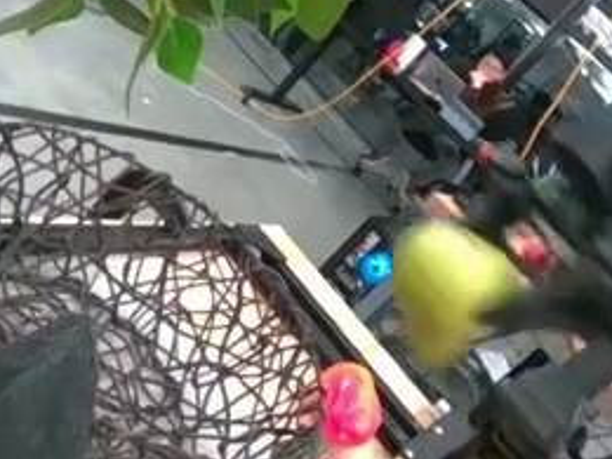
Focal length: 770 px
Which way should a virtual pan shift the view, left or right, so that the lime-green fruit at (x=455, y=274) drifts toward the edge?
Left
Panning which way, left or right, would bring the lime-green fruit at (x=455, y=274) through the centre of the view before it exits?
Right
